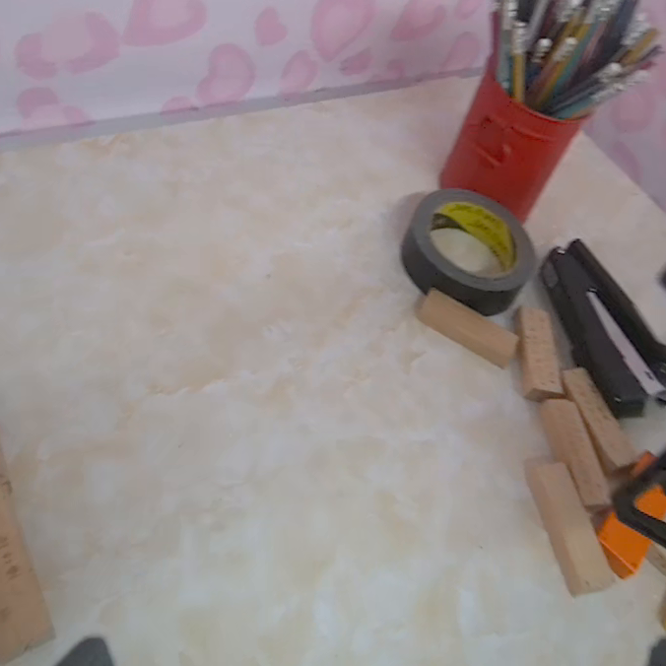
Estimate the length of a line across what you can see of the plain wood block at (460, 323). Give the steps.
True span ≈ 7.8 cm
Opposite edges: (420, 301), (514, 354)
Apparent span = √((514 - 420)² + (354 - 301)²) = 108 px
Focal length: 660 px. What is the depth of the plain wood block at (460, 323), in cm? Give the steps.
Distance = focal length × true span / apparent span = 660 × 7.8 / 108 = 47.7 cm
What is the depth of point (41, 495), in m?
0.349
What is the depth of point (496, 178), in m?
0.547
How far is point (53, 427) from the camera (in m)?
0.373
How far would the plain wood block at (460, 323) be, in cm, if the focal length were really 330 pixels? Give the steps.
Distance = focal length × true span / apparent span = 330 × 7.8 / 108 = 23.8 cm
